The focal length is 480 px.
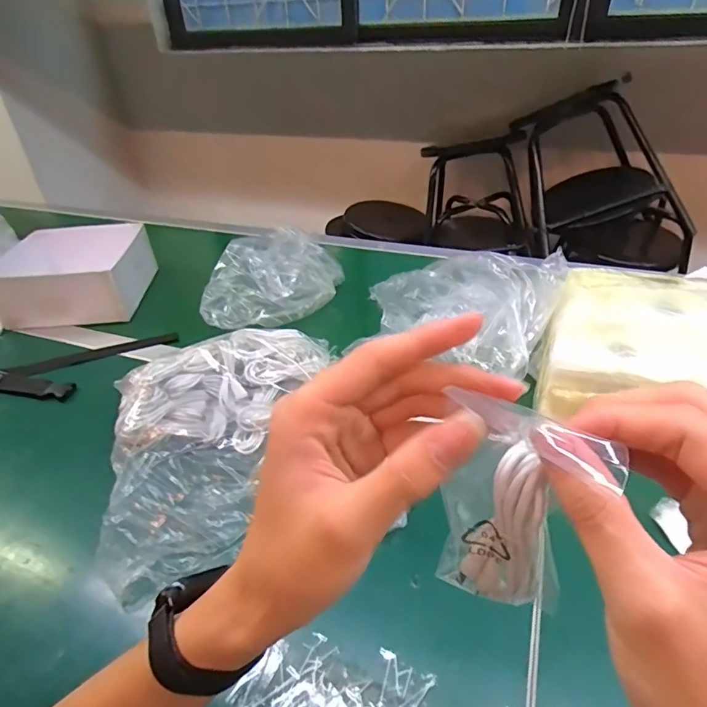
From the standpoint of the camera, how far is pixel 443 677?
0.36 metres

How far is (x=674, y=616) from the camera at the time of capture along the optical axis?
13.7 cm

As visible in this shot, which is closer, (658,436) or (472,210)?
(658,436)

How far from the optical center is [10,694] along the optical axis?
0.39m

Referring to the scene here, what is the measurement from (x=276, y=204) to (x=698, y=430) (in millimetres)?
1908

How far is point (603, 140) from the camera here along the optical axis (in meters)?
1.42

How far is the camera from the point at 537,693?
351mm

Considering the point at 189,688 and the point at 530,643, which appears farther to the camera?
the point at 530,643

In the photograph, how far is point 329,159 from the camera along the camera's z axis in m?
1.86

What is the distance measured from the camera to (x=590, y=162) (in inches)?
57.30

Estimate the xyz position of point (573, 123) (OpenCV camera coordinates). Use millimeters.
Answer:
(659, -688, 1429)

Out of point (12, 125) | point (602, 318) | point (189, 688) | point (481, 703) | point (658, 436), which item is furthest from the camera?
point (12, 125)

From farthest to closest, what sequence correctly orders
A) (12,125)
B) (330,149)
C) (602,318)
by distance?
(330,149) > (12,125) > (602,318)

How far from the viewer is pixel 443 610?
1.316 ft

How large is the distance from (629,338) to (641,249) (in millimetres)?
1238

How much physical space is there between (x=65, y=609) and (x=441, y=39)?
1.68m

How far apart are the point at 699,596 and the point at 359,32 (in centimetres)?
188.0

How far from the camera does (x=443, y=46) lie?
1.48 metres

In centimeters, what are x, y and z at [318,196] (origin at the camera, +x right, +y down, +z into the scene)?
(-14.0, -63.2, 192.6)

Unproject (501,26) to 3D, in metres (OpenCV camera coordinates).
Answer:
(0.455, -1.007, 1.469)

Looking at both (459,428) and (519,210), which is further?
(519,210)

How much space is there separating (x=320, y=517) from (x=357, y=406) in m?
0.05

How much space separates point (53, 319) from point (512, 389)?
30.94 inches
